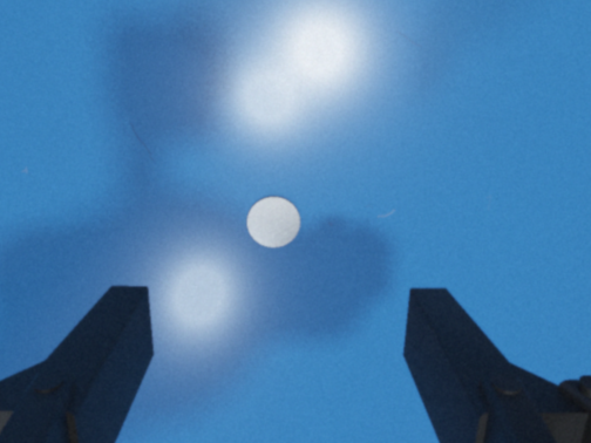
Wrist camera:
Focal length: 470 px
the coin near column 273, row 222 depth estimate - 219 mm
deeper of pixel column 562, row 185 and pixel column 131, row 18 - pixel column 562, row 185
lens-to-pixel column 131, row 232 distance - 219 mm
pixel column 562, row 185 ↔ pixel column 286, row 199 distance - 129 mm
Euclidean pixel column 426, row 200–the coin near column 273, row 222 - 72 mm
